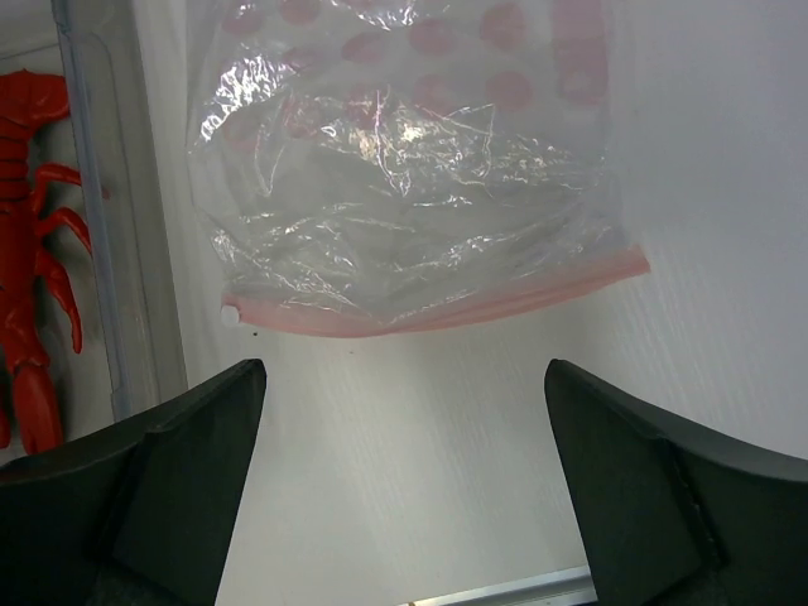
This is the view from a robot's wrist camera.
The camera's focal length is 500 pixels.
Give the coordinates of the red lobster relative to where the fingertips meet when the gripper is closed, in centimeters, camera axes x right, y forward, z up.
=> [-25.9, 18.9, 16.5]
